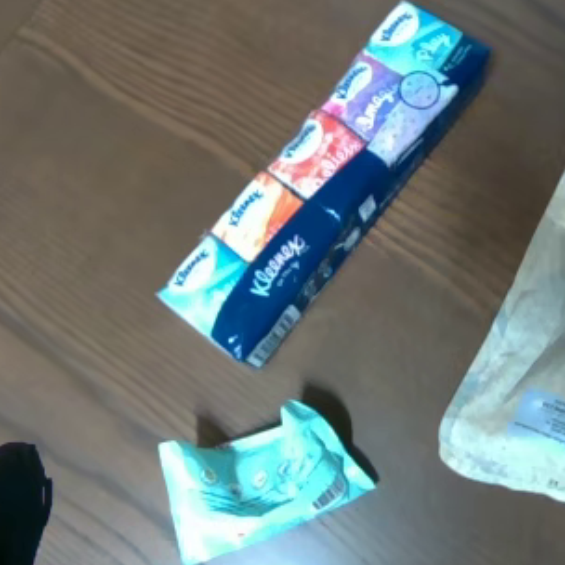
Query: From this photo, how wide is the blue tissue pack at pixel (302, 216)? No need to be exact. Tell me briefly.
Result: 77 mm, roughly.
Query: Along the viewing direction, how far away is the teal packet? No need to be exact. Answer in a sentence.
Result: The teal packet sits about 378 mm away.
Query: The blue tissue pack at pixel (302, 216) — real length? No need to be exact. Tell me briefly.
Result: 266 mm.
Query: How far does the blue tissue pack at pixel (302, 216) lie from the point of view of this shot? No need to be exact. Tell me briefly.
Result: Roughly 383 mm.
